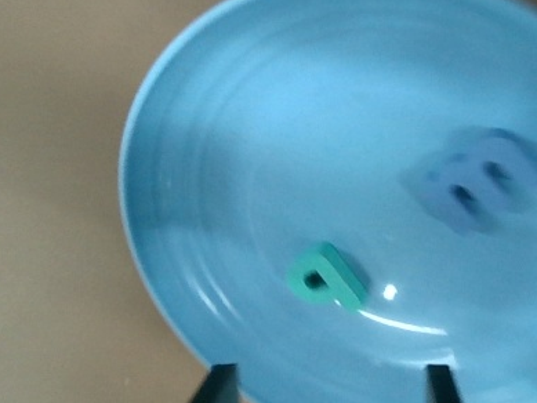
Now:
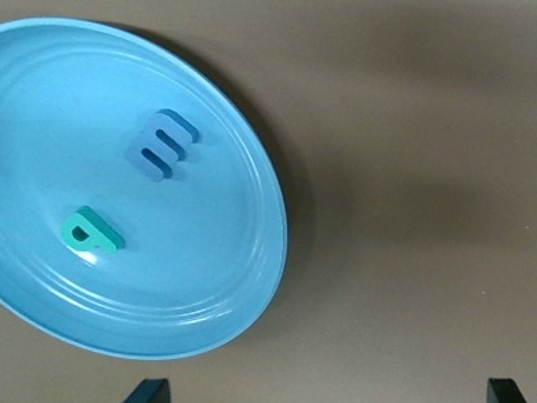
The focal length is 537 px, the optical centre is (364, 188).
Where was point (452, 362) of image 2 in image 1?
out of view
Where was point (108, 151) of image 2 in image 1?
[386, 177]
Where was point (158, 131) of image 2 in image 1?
[486, 164]
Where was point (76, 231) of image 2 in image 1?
[311, 276]
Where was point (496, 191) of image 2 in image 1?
out of view
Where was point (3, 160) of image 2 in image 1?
[226, 172]
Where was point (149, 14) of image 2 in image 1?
out of view
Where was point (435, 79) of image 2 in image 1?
out of view
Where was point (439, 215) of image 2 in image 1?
out of view
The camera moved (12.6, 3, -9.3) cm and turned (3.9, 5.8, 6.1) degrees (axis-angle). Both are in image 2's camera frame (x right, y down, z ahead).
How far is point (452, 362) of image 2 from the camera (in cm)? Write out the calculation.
Match in image 1: out of view, so can't triangulate
Depth ≈ 33.3 cm
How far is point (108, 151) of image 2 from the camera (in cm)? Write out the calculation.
Match in image 1: (386, 177)
Lens distortion: small
Corrected for the turn = (386, 177) rotated by (-3.9, -5.8, -6.1) degrees = (332, 214)
Disparity in x = 332 - 108 = 224 px
Pixels from centre = 332 - 364 = -32 px
Depth = (focal length × move right - pixels from centre × move ahead) / disparity = (537 × 12.6 - (-32) × (-9.3)) / 224 = (6766.2 - 297.6) / 224 = 6468.6 / 224 = 28.9 cm
